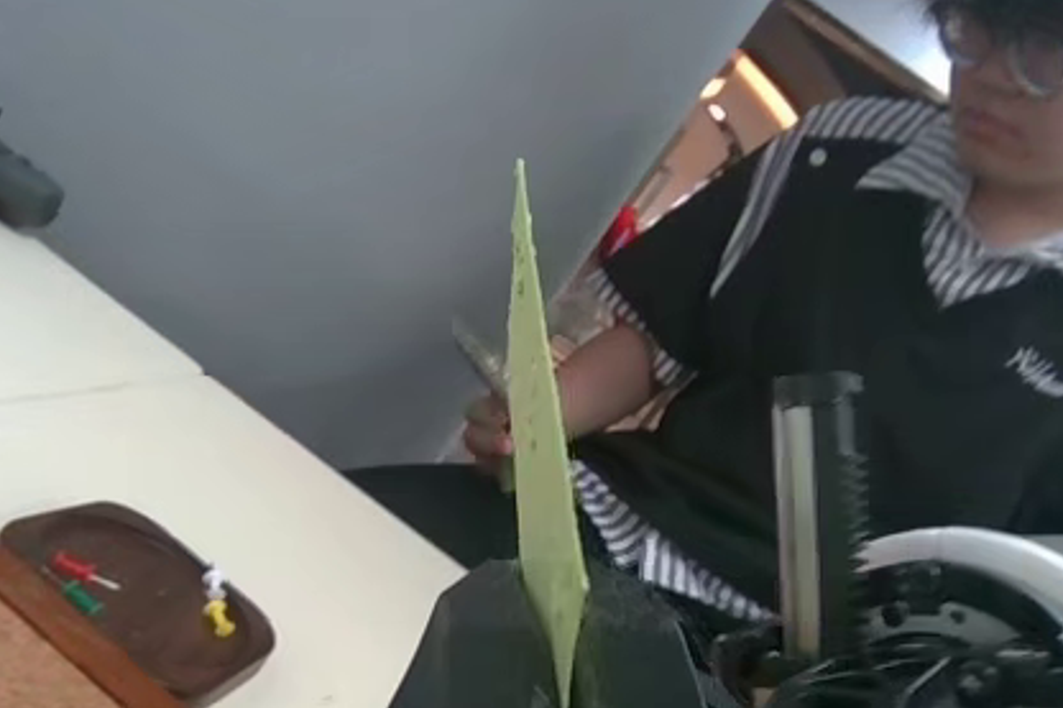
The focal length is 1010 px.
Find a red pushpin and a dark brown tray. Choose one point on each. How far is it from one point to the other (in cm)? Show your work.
Red pushpin: pixel (72, 568), depth ≈ 33.8 cm
Dark brown tray: pixel (157, 619), depth ≈ 34.6 cm
Offset across the image ≈ 3.2 cm
Depth offset = 34.6 - 33.8 = 0.8 cm
Straight-line distance = sqrt(offset across the image^2 + depth offset^2) = sqrt(3.2^2 + 0.8^2) = 3.3 cm
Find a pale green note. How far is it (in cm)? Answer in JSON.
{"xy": [560, 530], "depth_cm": 8.4}
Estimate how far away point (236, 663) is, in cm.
35.4
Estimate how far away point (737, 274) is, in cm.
91.3
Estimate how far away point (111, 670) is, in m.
0.298
